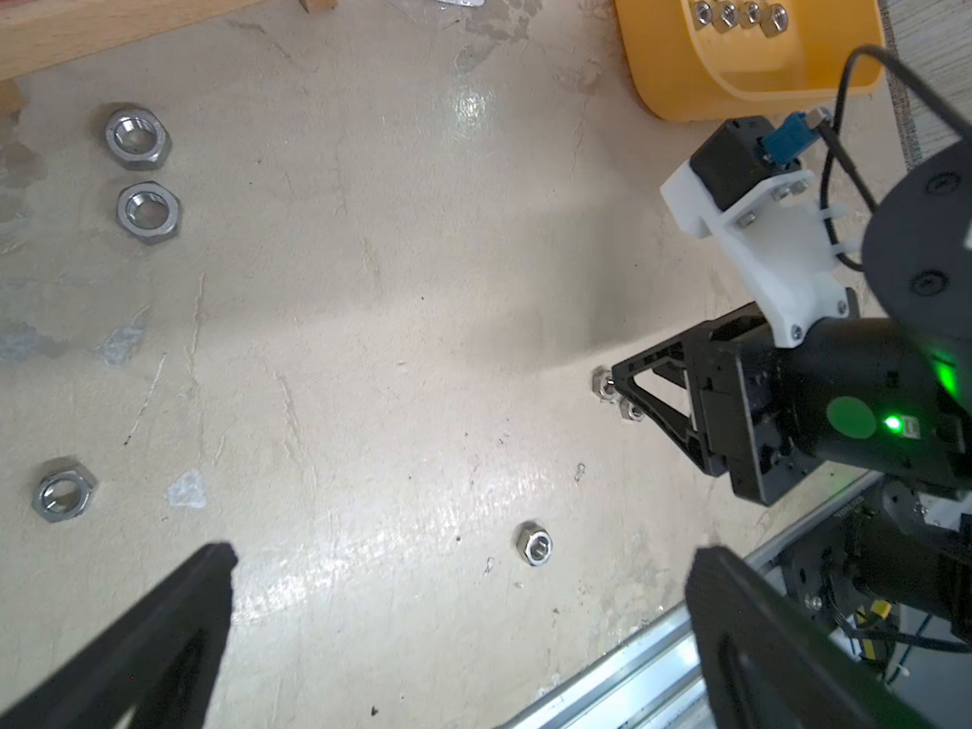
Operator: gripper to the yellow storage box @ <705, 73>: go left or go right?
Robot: right
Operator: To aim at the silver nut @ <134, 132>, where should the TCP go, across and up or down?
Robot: left 15.7 centimeters and up 5.3 centimeters
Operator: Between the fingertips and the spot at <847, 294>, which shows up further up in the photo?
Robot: the spot at <847, 294>
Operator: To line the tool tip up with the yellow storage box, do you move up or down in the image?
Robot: up
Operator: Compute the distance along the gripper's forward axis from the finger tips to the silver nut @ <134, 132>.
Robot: 17.0 centimeters
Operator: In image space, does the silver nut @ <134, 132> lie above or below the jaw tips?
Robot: above
